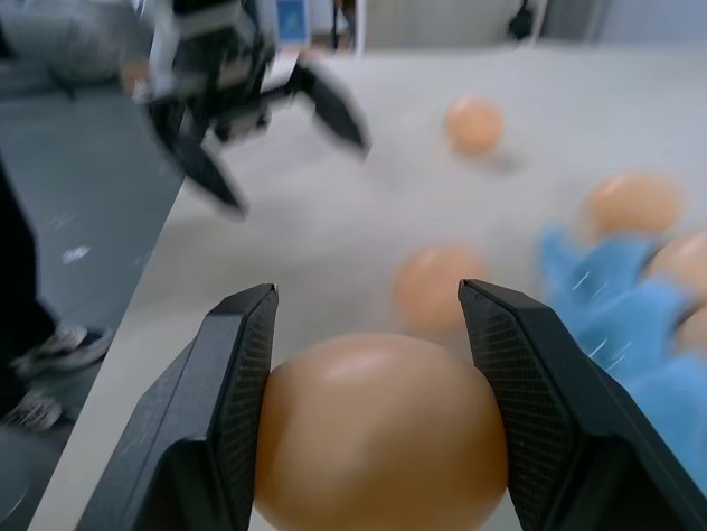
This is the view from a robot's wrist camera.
**When you look at this picture and think about how far things are from the camera, which would you say is nearer, the egg @ [382, 435] or the spot at [246, 112]?**
The egg @ [382, 435].

**is the camera less than 0.16 metres away from the spot at [530, 412]
(yes/no)**
Yes.

**The spot at [357, 355] is how far from the camera?**
0.079 metres.

**From where this photo was taken, how far away is the spot at [686, 314]?**
0.188 metres.

**Looking at this photo, is the spot at [401, 506] farther from the camera than the spot at [265, 342]? (yes/no)**
No.

**Give me the depth of the spot at [255, 320].**
0.080 metres.

